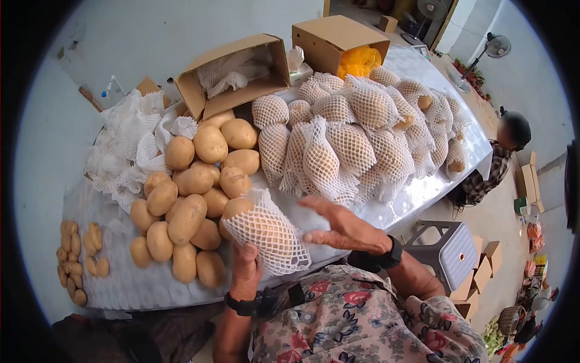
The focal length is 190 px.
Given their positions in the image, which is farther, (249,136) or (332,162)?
(249,136)

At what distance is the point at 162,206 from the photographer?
326 millimetres

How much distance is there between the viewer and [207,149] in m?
0.389

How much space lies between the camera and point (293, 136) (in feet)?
1.378

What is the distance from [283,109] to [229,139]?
0.508 ft

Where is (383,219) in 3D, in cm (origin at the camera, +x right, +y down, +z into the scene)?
(21.9, 8.1, 42.7)

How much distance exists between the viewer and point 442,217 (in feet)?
3.656

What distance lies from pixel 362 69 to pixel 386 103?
27.1 centimetres

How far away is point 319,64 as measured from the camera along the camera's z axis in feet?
1.758

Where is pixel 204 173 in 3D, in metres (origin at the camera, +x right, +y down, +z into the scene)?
(-0.196, -0.030, 0.362)

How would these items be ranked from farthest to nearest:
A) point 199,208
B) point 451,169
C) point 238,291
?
point 451,169 > point 199,208 > point 238,291

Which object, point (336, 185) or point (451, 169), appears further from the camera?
point (451, 169)

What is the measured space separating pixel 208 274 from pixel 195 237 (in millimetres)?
89

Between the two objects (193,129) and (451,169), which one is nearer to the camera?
(193,129)

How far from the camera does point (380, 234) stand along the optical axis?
0.272 metres

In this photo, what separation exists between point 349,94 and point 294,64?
0.272 m

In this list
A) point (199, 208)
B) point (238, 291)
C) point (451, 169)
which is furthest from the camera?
point (451, 169)

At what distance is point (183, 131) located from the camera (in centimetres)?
36.5

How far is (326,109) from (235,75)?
293 mm

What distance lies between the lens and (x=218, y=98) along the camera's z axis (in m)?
0.495

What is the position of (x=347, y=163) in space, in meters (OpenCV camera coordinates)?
(0.105, -0.049, 0.371)

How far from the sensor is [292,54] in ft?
1.674

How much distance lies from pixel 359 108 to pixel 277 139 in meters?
0.202
